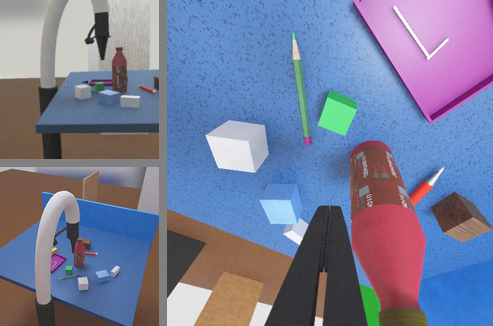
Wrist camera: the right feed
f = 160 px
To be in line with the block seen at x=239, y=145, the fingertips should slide 0.11m left.
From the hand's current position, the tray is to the right.
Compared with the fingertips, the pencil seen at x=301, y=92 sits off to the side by 0.04m left.
